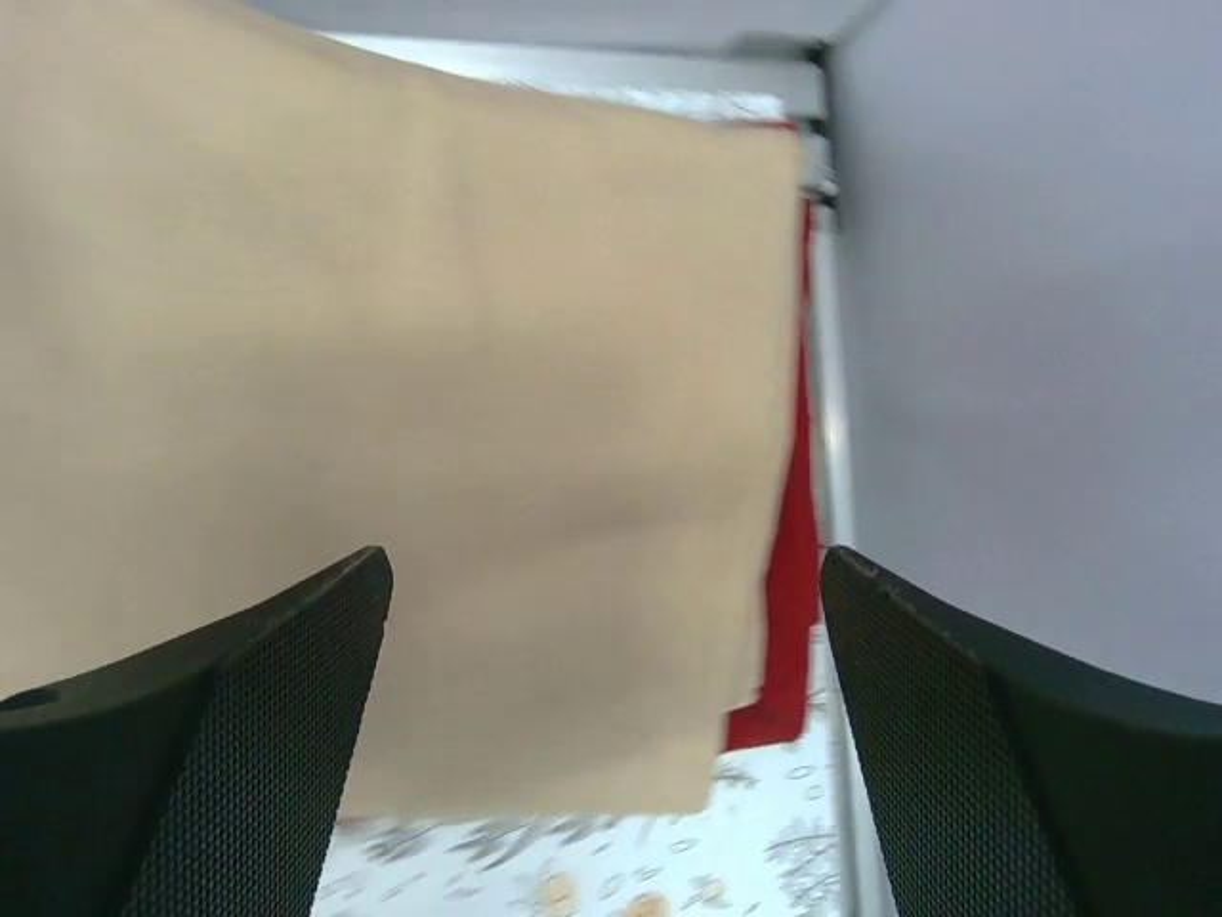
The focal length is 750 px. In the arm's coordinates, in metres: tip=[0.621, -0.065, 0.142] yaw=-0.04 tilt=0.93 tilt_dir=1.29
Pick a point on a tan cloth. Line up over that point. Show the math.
Tan cloth: at (340, 300)
Spot straight below the gripper: (518, 534)
Gap right in the picture ≈ -0.055 m
Gap up in the picture ≈ 0.071 m
Picture right, in the arm's axes = (cos(yaw), sin(yaw)) = (cos(-0.04), sin(-0.04)) = (0.999, -0.040)
Picture up, in the arm's axes = (-sin(yaw), cos(yaw)) = (0.040, 0.999)
Move = gap right × picture right + gap up × picture up = -0.055 × (0.999, -0.040) + 0.071 × (0.040, 0.999) = (-0.052, 0.073) m
Goal = tip + move = (0.621, -0.065) + (-0.052, 0.073) = (0.569, 0.008) m
Distance to move = √((-0.052)² + 0.073²) = 0.090 m
Lined up before the move (within 0.02 m)? 0.090 ≥ 0.02, so no
